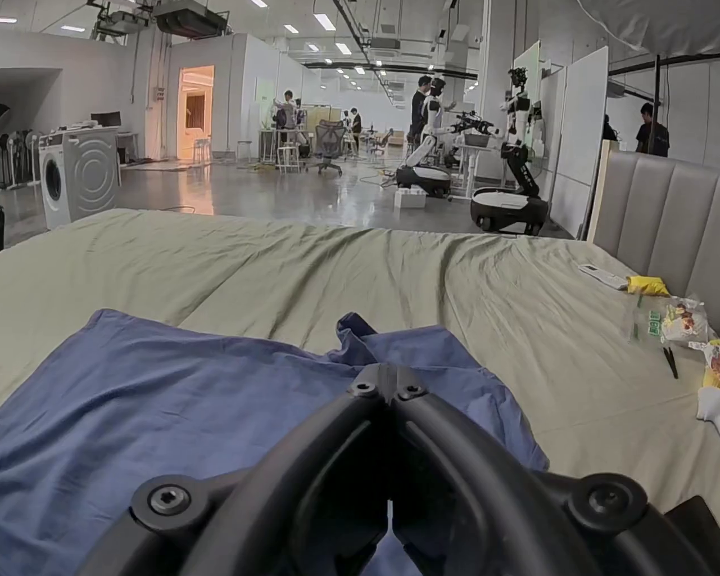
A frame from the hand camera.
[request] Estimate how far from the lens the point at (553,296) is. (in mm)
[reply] 616
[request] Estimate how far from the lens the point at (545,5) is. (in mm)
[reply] 4094
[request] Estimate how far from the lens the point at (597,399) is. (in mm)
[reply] 351
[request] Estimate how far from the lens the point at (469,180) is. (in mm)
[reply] 3744
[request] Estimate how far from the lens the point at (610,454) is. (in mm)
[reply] 270
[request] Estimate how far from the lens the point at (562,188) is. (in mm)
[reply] 2680
